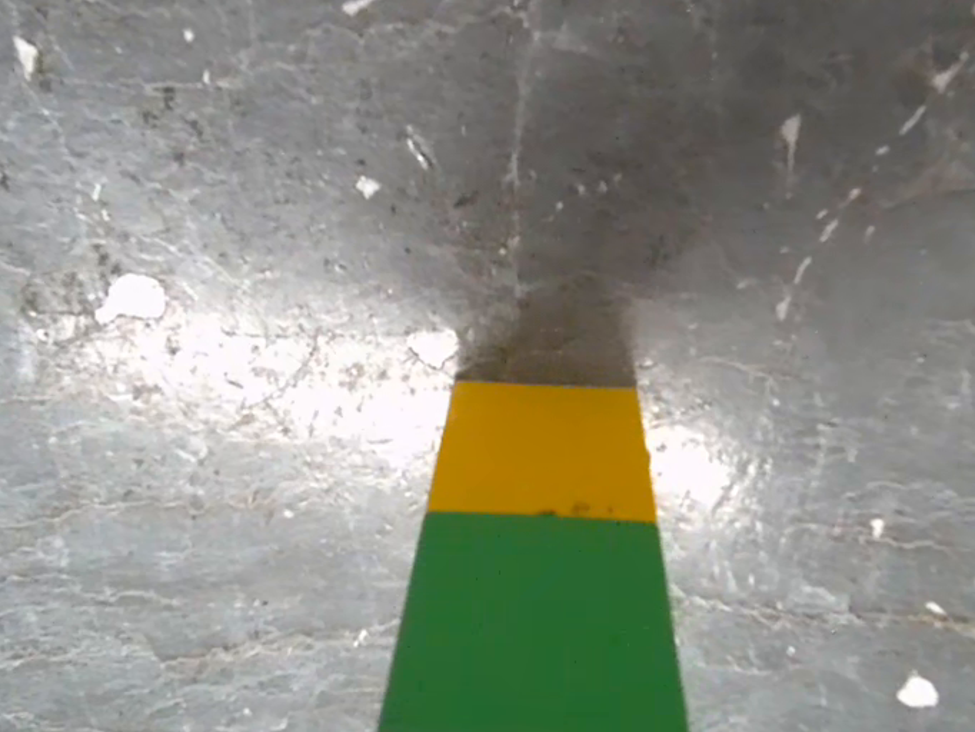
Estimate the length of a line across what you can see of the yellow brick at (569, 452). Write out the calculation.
Physical span ≈ 3.1 cm
Edges: (441, 446), (646, 456)
Apparent span = √((646 - 441)² + (456 - 446)²) = 205 px
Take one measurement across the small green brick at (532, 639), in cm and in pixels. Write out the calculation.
Physical span ≈ 3.2 cm
Edges: (399, 632), (674, 648)
Apparent span = √((674 - 399)² + (648 - 632)²) = 275 px
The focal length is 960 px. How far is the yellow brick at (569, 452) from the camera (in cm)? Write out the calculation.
Distance from the camera = focal length × physical span / apparent span = 960 × 3.1 / 205 = 14.5 cm
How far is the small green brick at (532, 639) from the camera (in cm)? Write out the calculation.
Distance from the camera = focal length × physical span / apparent span = 960 × 3.2 / 275 = 11.2 cm
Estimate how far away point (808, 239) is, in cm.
15.2
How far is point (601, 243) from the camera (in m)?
0.155
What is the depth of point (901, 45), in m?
0.140
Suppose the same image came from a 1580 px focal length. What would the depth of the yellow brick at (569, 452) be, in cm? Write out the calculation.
Distance from the camera = focal length × physical span / apparent span = 1580 × 3.1 / 205 = 23.9 cm
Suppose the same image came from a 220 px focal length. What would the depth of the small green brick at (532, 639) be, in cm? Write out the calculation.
Distance from the camera = focal length × physical span / apparent span = 220 × 3.2 / 275 = 2.6 cm
